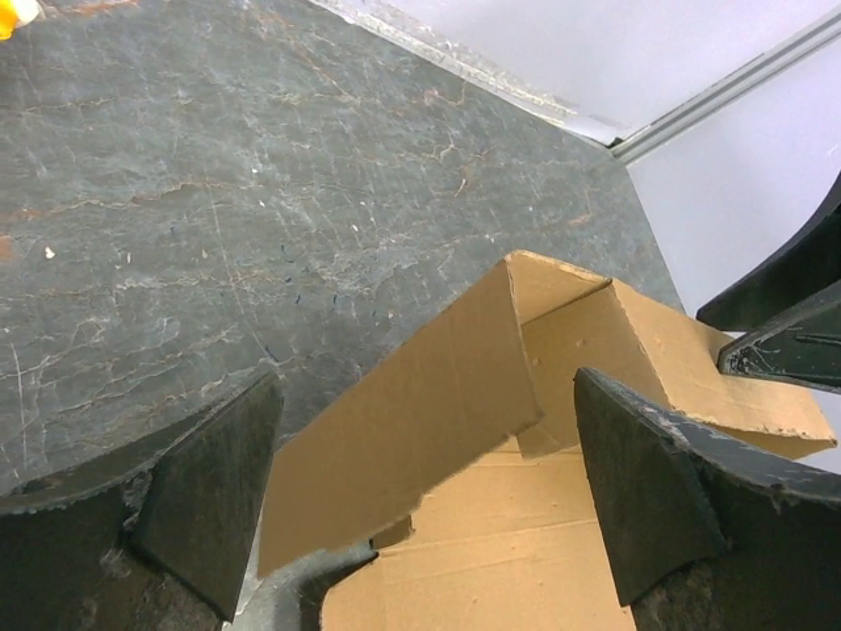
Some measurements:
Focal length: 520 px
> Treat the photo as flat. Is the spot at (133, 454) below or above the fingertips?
Below.
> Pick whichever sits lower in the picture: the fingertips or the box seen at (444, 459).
The box seen at (444, 459).
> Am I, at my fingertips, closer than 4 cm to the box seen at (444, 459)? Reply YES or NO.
YES.
